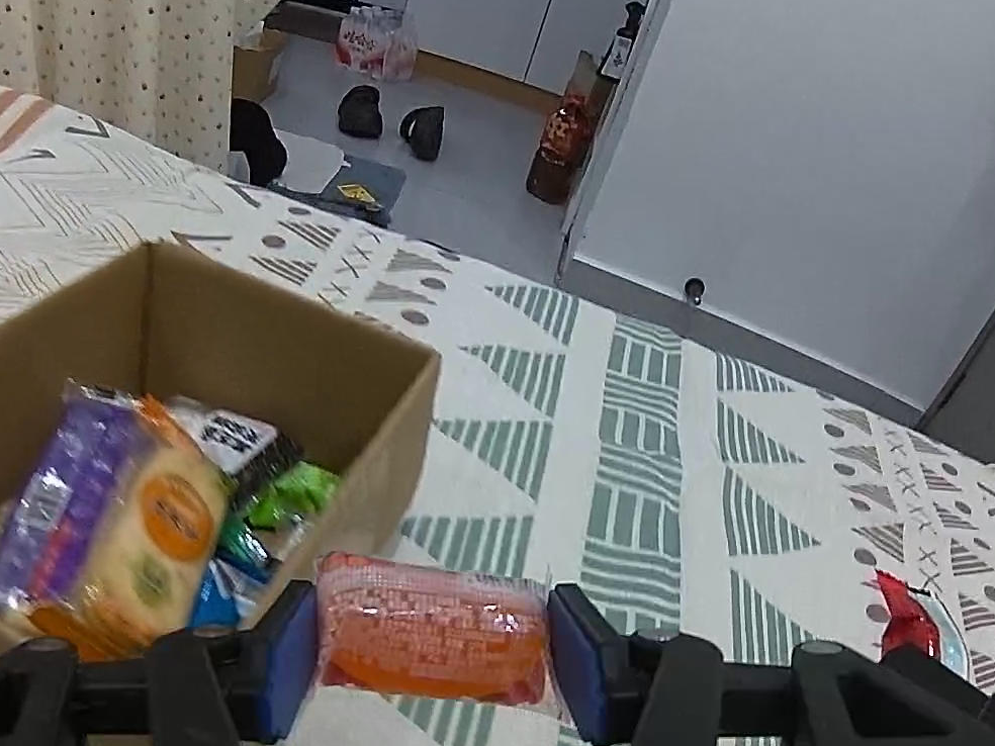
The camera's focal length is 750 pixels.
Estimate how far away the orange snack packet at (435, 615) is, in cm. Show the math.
True span ≈ 2.4 cm
Edge pixels: (423, 697), (442, 571)
Apparent span = √((442 − 423)² + (697 − 571)²) = 127 px
Distance = focal length × true span ÷ apparent span = 750 × 2.4 ÷ 127 = 14.2 cm
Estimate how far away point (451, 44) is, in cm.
239.5
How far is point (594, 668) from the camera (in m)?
0.106
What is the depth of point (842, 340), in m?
1.431
